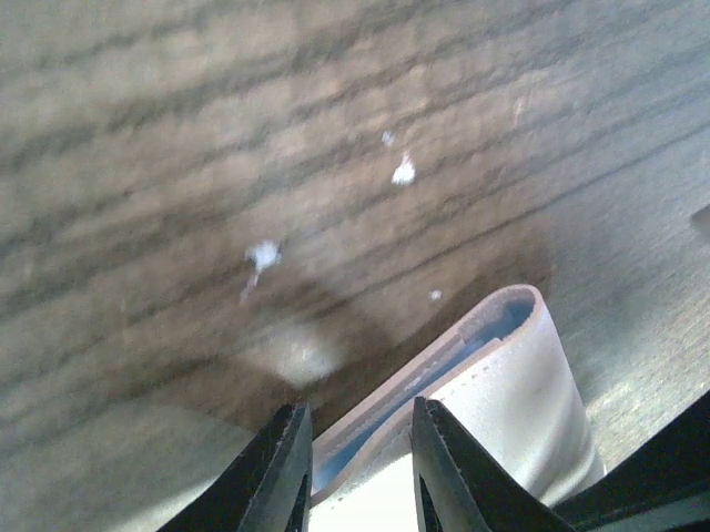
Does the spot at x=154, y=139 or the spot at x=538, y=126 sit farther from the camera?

The spot at x=538, y=126.

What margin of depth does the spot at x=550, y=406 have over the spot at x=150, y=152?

About 47 mm.

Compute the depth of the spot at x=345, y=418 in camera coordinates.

About 99 mm.

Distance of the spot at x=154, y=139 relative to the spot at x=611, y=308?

About 135 mm.

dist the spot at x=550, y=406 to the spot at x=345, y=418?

About 57 mm.

